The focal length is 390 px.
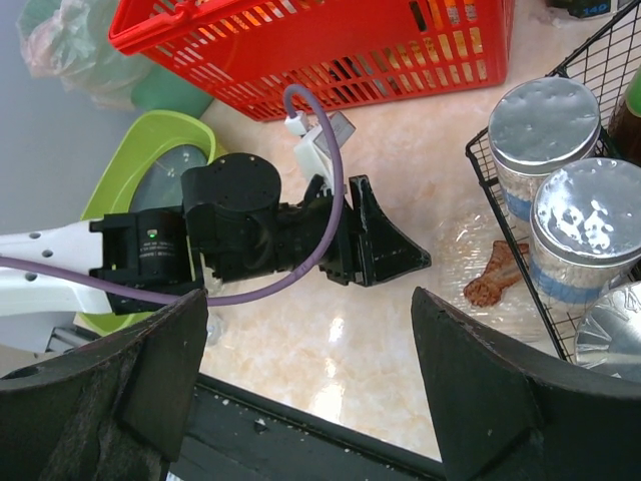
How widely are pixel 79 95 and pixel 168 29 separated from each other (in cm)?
52.4

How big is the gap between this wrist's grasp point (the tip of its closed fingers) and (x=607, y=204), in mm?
161

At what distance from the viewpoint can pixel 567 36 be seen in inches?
16.57

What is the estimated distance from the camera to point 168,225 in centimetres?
31.3

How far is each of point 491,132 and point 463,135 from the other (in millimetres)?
229

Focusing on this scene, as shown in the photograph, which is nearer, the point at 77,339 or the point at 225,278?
the point at 225,278

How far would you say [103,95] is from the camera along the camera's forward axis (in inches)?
24.20

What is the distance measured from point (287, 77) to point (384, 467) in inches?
18.06

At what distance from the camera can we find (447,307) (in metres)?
0.122

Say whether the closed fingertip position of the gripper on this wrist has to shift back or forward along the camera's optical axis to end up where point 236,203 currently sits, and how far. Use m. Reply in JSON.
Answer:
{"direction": "forward", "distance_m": 0.117}

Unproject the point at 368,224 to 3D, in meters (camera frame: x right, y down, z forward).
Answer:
(0.043, -0.017, 0.354)

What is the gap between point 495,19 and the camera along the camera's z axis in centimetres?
34.7

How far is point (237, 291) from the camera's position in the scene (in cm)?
56.4

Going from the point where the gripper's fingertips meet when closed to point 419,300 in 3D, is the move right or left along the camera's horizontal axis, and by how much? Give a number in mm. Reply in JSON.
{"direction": "right", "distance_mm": 38}

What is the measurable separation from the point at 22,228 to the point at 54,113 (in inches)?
9.24

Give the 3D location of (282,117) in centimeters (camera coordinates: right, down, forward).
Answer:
(-5.8, -19.5, 60.7)

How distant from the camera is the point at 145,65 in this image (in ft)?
1.966

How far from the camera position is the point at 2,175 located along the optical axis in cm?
70.5

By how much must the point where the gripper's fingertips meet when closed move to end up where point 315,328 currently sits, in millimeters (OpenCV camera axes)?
(-2, 83, 330)

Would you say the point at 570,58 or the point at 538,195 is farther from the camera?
the point at 570,58

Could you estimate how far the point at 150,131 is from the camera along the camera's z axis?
71.1 cm

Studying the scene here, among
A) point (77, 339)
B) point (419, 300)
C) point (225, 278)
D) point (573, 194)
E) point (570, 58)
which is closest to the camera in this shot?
point (419, 300)

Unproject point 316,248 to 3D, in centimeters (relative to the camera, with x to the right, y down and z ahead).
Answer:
(-0.3, 0.3, 32.2)

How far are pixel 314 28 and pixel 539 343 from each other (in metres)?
0.368

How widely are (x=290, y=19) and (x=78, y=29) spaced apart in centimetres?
32.9

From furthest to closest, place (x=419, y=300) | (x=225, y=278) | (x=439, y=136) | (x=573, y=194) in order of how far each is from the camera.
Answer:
(x=439, y=136) > (x=225, y=278) > (x=573, y=194) > (x=419, y=300)

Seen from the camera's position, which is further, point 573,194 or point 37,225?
point 37,225
